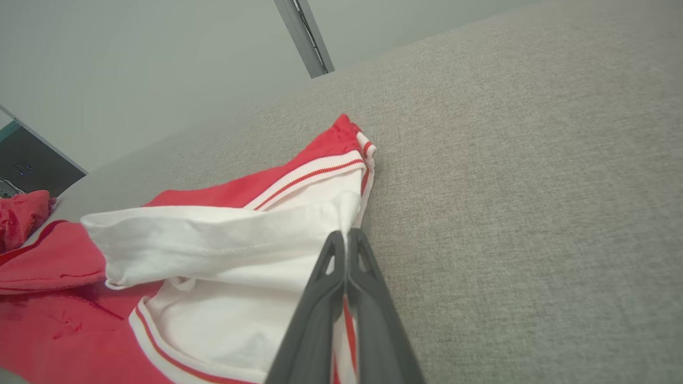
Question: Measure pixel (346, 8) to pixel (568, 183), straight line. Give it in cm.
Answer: 60.2cm

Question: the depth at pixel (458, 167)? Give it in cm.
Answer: 16.5cm

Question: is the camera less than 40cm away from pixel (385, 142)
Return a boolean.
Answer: true

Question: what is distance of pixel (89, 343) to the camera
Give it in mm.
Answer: 163mm

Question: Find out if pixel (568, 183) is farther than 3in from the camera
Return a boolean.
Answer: true

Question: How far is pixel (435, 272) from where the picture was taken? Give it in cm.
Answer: 12.9cm

